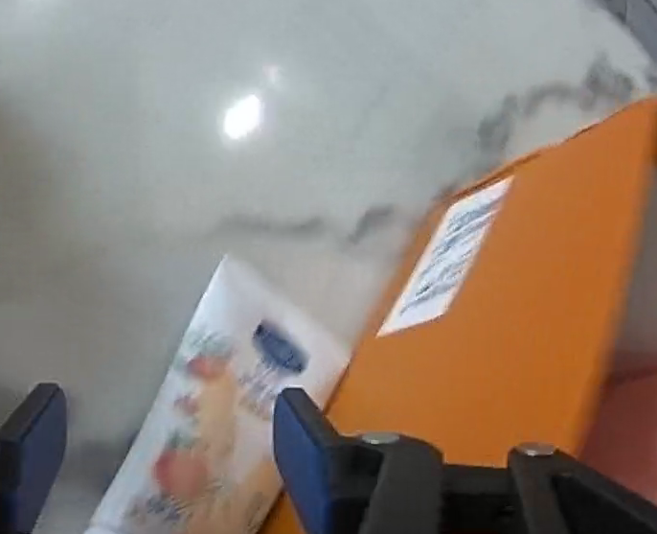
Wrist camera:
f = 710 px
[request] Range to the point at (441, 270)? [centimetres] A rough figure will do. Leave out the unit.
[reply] 25
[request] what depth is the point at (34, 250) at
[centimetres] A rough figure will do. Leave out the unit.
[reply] 20
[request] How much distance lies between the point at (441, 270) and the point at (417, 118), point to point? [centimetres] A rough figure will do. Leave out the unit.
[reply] 9
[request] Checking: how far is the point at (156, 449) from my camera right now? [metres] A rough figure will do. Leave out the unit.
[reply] 0.19
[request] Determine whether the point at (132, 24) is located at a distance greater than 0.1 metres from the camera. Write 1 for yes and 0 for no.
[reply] 1
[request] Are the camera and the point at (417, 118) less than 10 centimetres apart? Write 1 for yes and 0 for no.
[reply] 0
